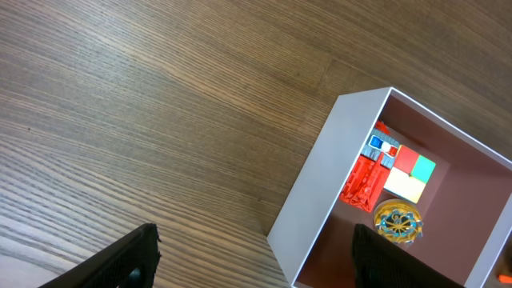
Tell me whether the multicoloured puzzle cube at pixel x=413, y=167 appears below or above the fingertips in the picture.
above
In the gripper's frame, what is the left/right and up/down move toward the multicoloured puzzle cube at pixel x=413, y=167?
16 cm right, then 7 cm down
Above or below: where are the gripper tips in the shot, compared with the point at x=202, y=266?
above
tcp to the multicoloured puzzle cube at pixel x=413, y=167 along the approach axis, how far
16 cm
